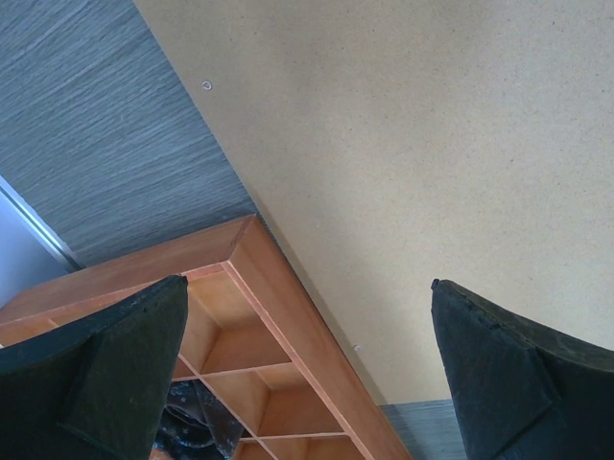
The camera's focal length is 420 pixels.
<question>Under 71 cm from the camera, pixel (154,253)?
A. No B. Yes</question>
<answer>B</answer>
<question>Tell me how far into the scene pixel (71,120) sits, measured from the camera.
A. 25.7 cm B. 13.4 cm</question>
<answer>A</answer>
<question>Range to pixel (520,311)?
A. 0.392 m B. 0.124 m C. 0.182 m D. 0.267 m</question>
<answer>D</answer>
